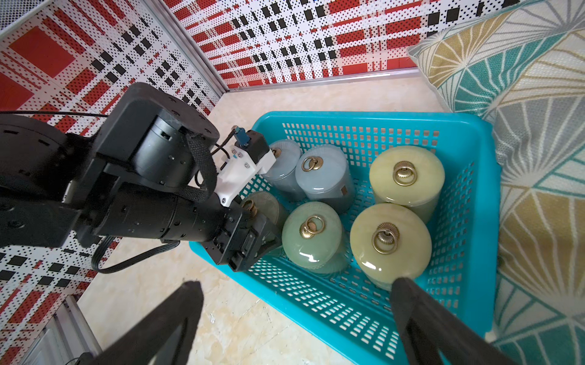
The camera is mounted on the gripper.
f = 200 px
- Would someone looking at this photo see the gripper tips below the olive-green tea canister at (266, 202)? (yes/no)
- yes
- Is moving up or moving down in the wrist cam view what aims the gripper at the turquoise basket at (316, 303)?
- down
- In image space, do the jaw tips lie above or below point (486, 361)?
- above
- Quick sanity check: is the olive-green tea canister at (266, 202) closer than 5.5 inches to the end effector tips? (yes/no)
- no
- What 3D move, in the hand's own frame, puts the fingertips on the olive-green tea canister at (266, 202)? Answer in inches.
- 1.7 inches left; 3.2 inches down; 8.1 inches forward
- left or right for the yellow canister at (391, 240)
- right
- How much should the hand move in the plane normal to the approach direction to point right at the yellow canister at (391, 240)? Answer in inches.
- 3.9 inches right; 2.2 inches down
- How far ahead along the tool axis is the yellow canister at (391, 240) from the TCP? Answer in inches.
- around 3.9 inches
